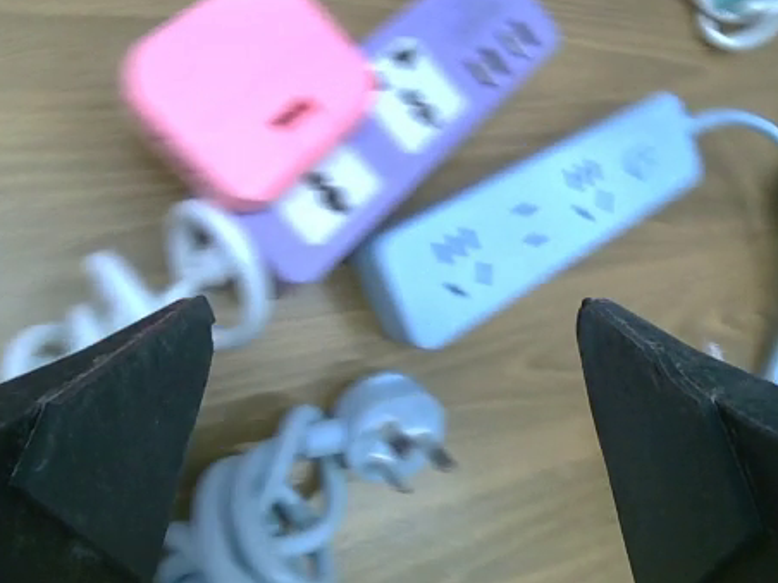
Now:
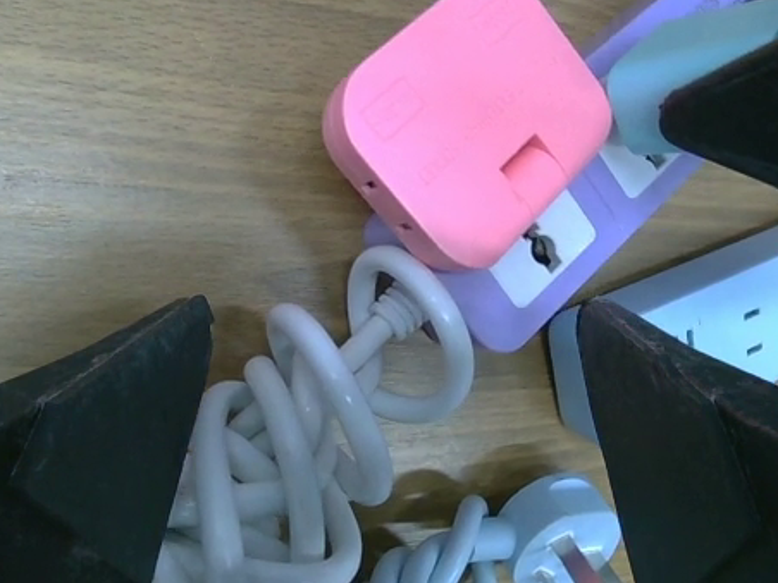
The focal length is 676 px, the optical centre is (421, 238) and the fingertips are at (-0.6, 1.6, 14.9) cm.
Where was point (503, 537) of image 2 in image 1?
[333, 433]
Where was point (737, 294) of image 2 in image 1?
[508, 196]
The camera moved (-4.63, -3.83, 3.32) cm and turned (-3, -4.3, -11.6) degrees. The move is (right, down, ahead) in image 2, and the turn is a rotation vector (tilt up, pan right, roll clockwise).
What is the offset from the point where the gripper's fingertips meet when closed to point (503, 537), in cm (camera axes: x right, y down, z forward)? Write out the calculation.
In image 1: (333, 433)
Lens distortion: small
With the camera's turn undone = (333, 433) rotated by (3, 4.3, 11.6) degrees = (352, 378)
Disparity in y = 378 − 537 = -159 px
Pixels from centre = 378 − 238 = 140 px
Depth = (focal length × move down − pixels from centre × move ahead) / disparity = (676 × (-3.83) − 140 × 3.32) / (-159) = (-2589.08 − 464.8) / (-159) = -3053.88 / (-159) = 19.2 cm
Right of the camera = (x − centre x) × depth / focal length = (503 − 421) × 19.2 / 676 = 2.3 cm
Down from the camera = (y − centre y) × depth / focal length = (537 − 238) × 19.2 / 676 = 8.5 cm
From the fingertips = (right, down, depth) − fingertips = (2.3, 8.5, 19.2) − (-0.6, 1.6, 14.9) = (2.9, 6.9, 4.3) cm
Between the fingers? no
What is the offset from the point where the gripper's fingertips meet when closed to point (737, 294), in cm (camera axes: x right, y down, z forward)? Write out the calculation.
In image 1: (508, 196)
Lens distortion: small
With the camera's turn undone = (508, 196) rotated by (3, 4.3, 11.6) degrees = (571, 184)
Disparity in x = 571 − 737 = -166 px
Pixels from centre = 571 − 421 = 150 px
Depth = (focal length × move right − pixels from centre × move ahead) / disparity = (676 × (-4.63) − 150 × 3.32) / (-166) = (-3129.88 − 498) / (-166) = -3627.88 / (-166) = 21.9 cm
Right of the camera = (x − centre x) × depth / focal length = (737 − 421) × 21.9 / 676 = 10.2 cm
Down from the camera = (y − centre y) × depth / focal length = (294 − 238) × 21.9 / 676 = 1.8 cm
From the fingertips = (right, down, depth) − fingertips = (10.2, 1.8, 21.9) − (-0.6, 1.6, 14.9) = (10.8, 0.2, 7.0) cm
Between the fingers? no
